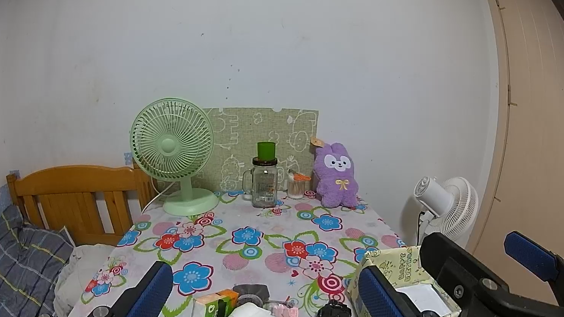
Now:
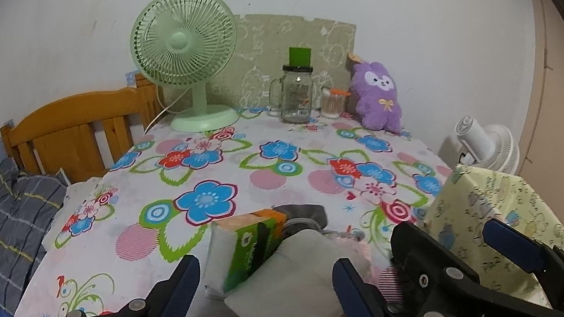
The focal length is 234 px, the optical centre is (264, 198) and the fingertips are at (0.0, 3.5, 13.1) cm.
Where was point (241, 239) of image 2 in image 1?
[208, 309]
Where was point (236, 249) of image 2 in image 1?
[206, 314]
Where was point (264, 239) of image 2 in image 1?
[223, 308]
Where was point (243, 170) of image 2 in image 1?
[218, 254]
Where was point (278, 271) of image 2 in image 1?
out of view
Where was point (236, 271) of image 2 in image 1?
out of view
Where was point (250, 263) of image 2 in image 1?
out of view
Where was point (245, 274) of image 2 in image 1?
out of view
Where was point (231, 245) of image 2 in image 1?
[203, 311]
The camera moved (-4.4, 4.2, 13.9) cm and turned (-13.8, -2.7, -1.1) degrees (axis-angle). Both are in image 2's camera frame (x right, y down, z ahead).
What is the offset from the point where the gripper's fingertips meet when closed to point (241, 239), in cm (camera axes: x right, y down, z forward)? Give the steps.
Match in image 1: (208, 309)
Lens distortion: too large to triangulate
Estimated depth ≈ 15.1 cm
Right of the camera = (x - centre x) × depth / focal length = (241 - 264) × 15.1 / 234 = -1.5 cm
Down from the camera = (y - centre y) × depth / focal length = (239 - 198) × 15.1 / 234 = 2.6 cm
From the fingertips = (right, down, depth) - fingertips = (-1.5, 2.6, 15.1) - (0.0, 3.5, 13.1) = (-1.5, -0.9, 2.0) cm
Is that point where the fingertips would close? no
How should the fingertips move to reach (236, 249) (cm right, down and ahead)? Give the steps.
Match in image 1: (206, 314)
Lens distortion: too large to triangulate
Estimated depth ≈ 15.0 cm
Right of the camera = (x - centre x) × depth / focal length = (236 - 264) × 15.0 / 234 = -1.8 cm
Down from the camera = (y - centre y) × depth / focal length = (249 - 198) × 15.0 / 234 = 3.3 cm
From the fingertips = (right, down, depth) - fingertips = (-1.8, 3.3, 15.0) - (0.0, 3.5, 13.1) = (-1.8, -0.2, 1.9) cm
Is that point where the fingertips would close? no
